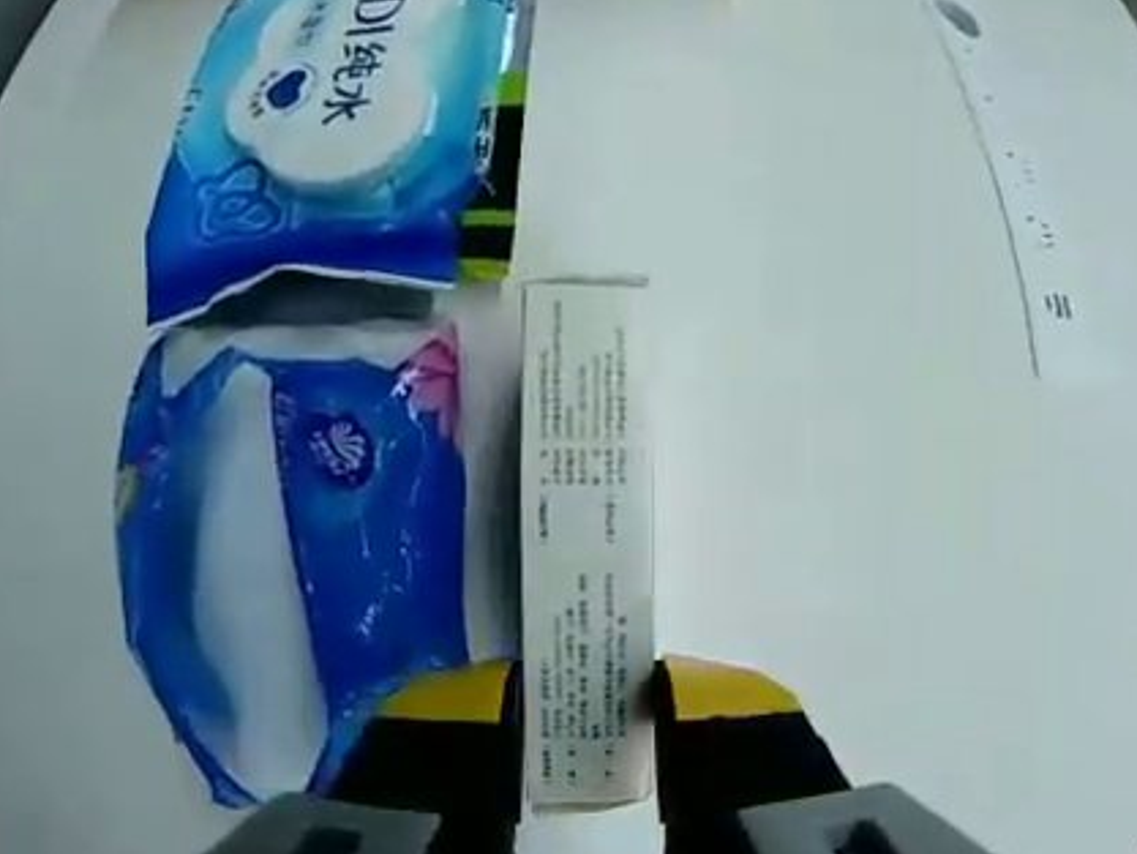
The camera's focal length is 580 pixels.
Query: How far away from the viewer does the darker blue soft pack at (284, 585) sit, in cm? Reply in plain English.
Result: The camera is separated from the darker blue soft pack at (284, 585) by 10.6 centimeters.
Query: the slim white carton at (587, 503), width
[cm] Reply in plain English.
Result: To fit around the slim white carton at (587, 503), the fingers should spread 2.7 centimeters.
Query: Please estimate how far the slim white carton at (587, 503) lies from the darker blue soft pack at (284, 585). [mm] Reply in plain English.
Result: Taking depth into account, the slim white carton at (587, 503) and the darker blue soft pack at (284, 585) are 68 millimeters apart.
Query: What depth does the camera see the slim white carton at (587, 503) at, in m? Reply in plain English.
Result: The camera sees the slim white carton at (587, 503) at a depth of 0.118 meters.
